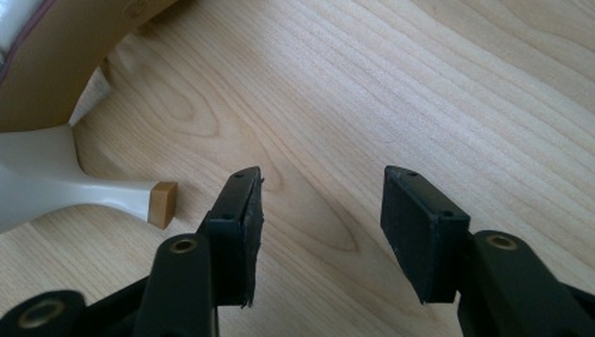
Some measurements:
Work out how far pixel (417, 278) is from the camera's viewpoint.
Pixel (417, 278) sits about 7.7 cm away.

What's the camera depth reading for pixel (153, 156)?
Roughly 13.3 cm.

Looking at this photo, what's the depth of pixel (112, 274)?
Approximately 12.9 cm.

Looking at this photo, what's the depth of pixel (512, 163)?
About 12.6 cm.

